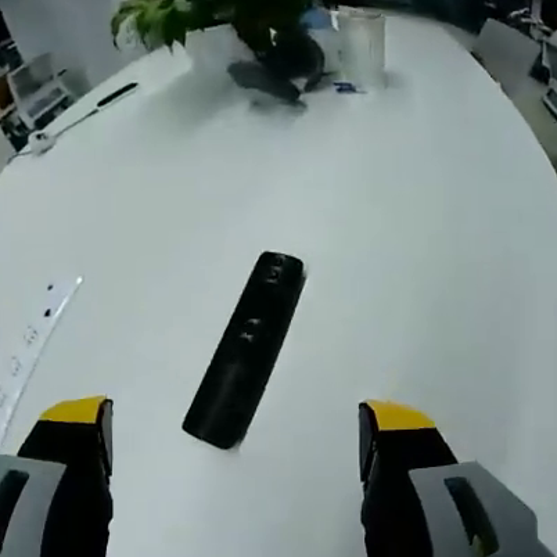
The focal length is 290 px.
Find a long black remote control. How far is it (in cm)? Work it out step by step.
Location: (247, 347)
Edges: (222, 337), (276, 361)
Span in the image = sqrt((276 - 222)**2 + (361 - 337)**2) = 59 px
Actual span ~ 4.1 cm
Depth = focal length * actual span / span in the image = 290 * 4.1 / 59 = 20.2 cm
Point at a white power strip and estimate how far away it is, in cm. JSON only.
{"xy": [31, 349], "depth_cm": 23.8}
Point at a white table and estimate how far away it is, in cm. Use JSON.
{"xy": [446, 245], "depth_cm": 21.4}
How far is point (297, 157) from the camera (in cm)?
31.8
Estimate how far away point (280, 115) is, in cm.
38.0
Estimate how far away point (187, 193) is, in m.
0.316
